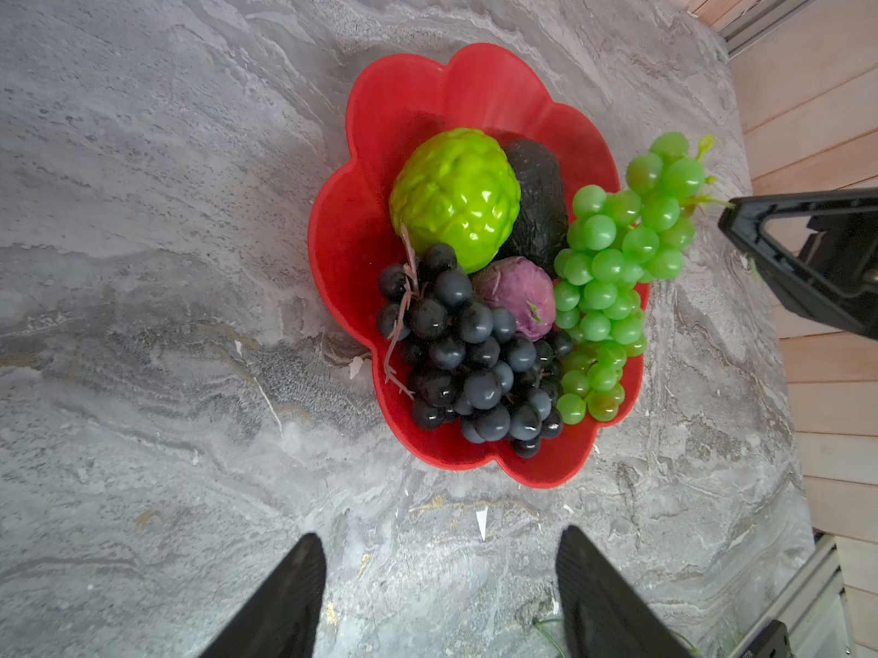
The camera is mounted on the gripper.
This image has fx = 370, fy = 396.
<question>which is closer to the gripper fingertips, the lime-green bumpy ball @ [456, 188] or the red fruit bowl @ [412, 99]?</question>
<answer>lime-green bumpy ball</answer>
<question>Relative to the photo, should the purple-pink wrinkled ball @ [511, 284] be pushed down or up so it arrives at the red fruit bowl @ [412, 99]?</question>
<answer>up</answer>
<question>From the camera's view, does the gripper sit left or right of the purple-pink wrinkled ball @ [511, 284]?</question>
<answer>left</answer>
